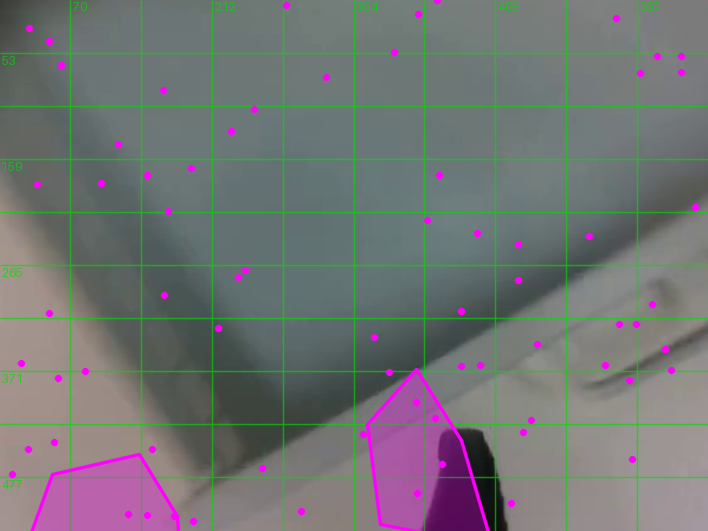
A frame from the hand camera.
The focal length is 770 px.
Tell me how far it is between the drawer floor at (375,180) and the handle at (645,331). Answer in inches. 4.6
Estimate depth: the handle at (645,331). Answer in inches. 11.1
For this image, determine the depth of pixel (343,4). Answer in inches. 12.7
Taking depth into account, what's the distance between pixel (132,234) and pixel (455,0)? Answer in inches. 6.4
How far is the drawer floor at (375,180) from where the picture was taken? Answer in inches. 12.1
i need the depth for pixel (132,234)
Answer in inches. 12.6
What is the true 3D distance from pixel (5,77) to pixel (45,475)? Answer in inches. 6.2
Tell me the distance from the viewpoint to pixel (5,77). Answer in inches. 12.2
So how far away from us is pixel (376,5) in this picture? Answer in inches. 12.7
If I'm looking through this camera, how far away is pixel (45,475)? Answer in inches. 12.0
